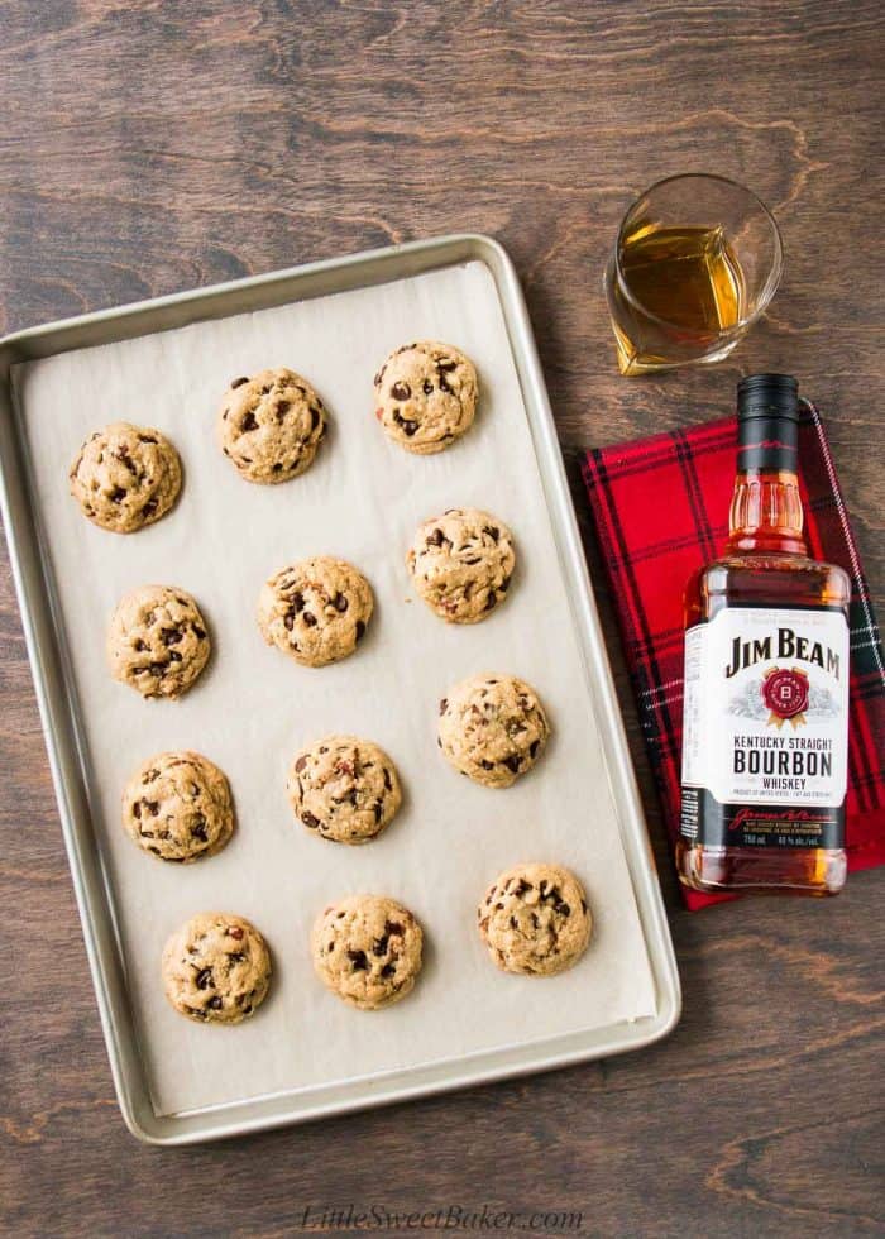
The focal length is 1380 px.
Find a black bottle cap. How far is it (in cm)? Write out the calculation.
Location: (768, 422)
Opposite edges: (768, 374), (768, 470)
Apparent size = 470 - 374 = 96 px
Physical size ~ 4.9 cm
Depth = focal length * physical size / apparent size = 1380 * 4.9 / 96 = 70.4 cm
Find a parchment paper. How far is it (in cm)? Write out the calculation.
Location: (331, 698)
Opposite edges: (256, 312), (407, 1065)
Apparent size = sqrt((407 - 256)**2 + (1065 - 312)**2) = 768 px
Physical size ~ 43.2 cm
Depth = focal length * physical size / apparent size = 1380 * 43.2 / 768 = 77.6 cm
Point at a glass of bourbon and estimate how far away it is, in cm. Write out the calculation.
Location: (690, 272)
Opposite edges: (635, 373), (736, 183)
Apparent size = sqrt((736 - 635)**2 + (373 - 183)**2) = 215 px
Physical size ~ 11.8 cm
Depth = focal length * physical size / apparent size = 1380 * 11.8 / 215 = 75.7 cm
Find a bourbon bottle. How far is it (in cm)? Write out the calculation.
Location: (764, 682)
Opposite edges: (764, 890), (771, 374)
Apparent size = sqrt((771 - 764)**2 + (890 - 374)**2) = 516 px
Physical size ~ 26.6 cm
Depth = focal length * physical size / apparent size = 1380 * 26.6 / 516 = 71.1 cm
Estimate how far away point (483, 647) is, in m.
0.775
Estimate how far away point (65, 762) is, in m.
0.756
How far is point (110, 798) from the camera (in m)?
0.771
